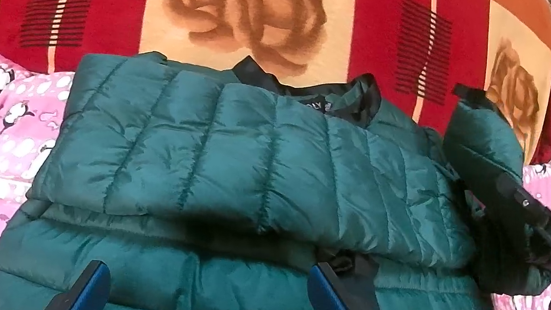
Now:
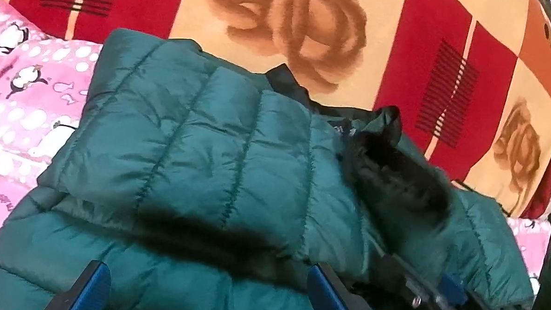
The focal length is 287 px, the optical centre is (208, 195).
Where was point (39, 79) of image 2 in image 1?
[27, 112]
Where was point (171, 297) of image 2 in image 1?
[141, 278]
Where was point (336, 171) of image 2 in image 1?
[303, 145]
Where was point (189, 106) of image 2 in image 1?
[150, 112]
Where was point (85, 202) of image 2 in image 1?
[66, 207]
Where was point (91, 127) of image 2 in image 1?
[63, 144]
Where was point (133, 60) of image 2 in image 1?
[98, 80]
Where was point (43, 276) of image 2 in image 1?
[33, 272]
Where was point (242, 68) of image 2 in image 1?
[208, 68]
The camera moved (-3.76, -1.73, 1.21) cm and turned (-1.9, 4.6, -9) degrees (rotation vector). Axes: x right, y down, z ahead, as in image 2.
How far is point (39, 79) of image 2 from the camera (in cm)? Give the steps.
Same point in image 1: (27, 112)
Lens distortion: too large to triangulate
Depth ~ 23.1 cm
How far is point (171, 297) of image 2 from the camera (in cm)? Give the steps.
Same point in image 1: (141, 278)
Lens distortion: too large to triangulate
Depth ~ 13.8 cm
